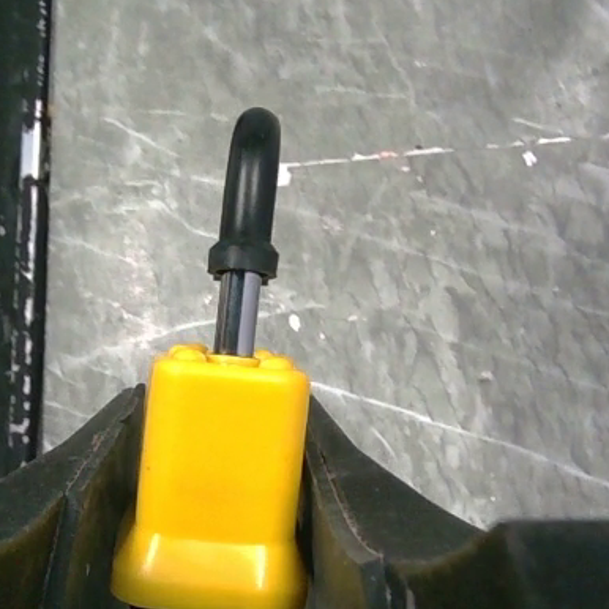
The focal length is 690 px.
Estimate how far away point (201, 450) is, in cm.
9.3
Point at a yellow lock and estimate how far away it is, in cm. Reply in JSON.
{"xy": [209, 562], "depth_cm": 9.2}
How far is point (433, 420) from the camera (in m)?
0.33
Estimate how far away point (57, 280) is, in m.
0.37
